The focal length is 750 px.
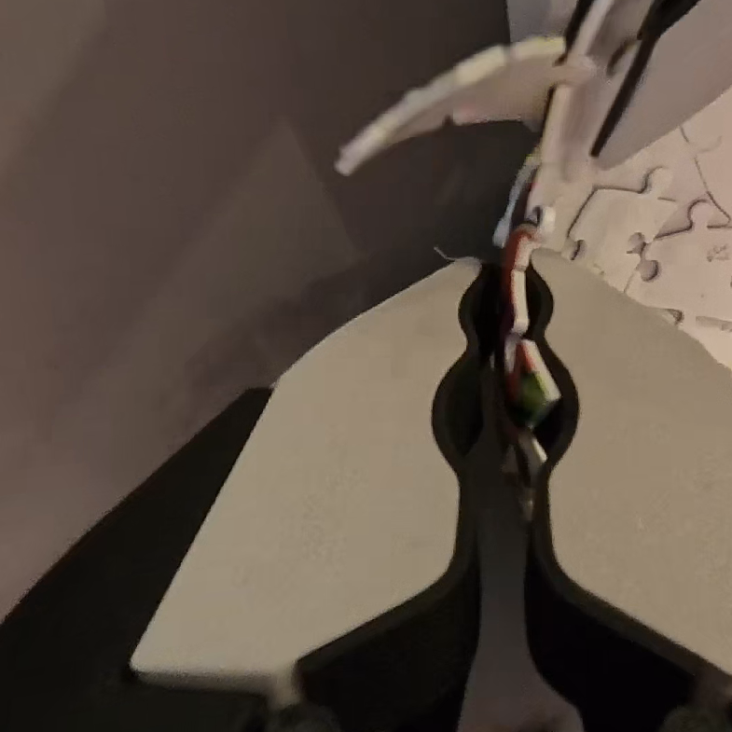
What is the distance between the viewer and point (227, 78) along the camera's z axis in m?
0.131

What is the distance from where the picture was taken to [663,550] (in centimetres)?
7.0

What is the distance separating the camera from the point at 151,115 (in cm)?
12.9

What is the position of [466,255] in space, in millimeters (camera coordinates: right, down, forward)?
(22, -24, 157)

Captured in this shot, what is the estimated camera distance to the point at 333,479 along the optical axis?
0.084 meters

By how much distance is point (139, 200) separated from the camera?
0.433ft

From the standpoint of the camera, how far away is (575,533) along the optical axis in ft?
0.240

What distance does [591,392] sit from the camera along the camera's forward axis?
90mm

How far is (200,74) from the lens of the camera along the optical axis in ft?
0.424

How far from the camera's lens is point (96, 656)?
71 mm
